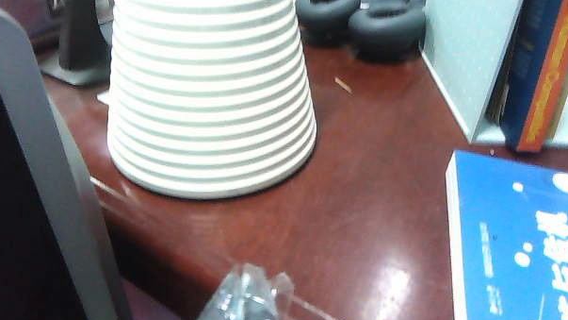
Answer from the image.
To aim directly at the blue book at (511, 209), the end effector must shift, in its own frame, down.
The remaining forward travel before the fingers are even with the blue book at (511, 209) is 5.5 inches.
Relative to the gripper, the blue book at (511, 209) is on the right.
